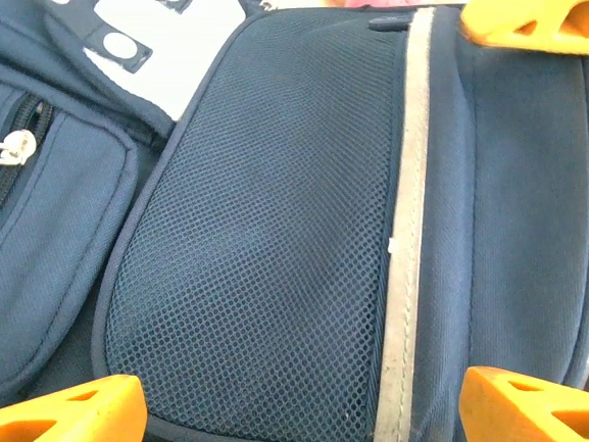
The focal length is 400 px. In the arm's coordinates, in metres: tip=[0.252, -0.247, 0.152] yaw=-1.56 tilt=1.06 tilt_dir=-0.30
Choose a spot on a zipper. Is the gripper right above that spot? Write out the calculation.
Zipper: at (7, 155)
Going straight down, the gripper lands at: (243, 405)
Gap right in the picture ≈ -0.088 m
Gap up in the picture ≈ 0.081 m
Picture right, in the arm's axes = (cos(yaw), sin(yaw)) = (cos(-1.56), sin(-1.56)) = (0.011, -1.000)
Picture up, in the arm's axes = (-sin(yaw), cos(yaw)) = (1.000, 0.011)
Move = gap right × picture right + gap up × picture up = -0.088 × (0.011, -1.000) + 0.081 × (1.000, 0.011) = (0.080, 0.089) m
New position = tip + move = (0.252, -0.247) + (0.080, 0.089) = (0.332, -0.158) m
Length of the move = √(0.080² + 0.089²) = 0.120 m
Lined up (within 0.02 m)? 0.120 ≥ 0.02, so no
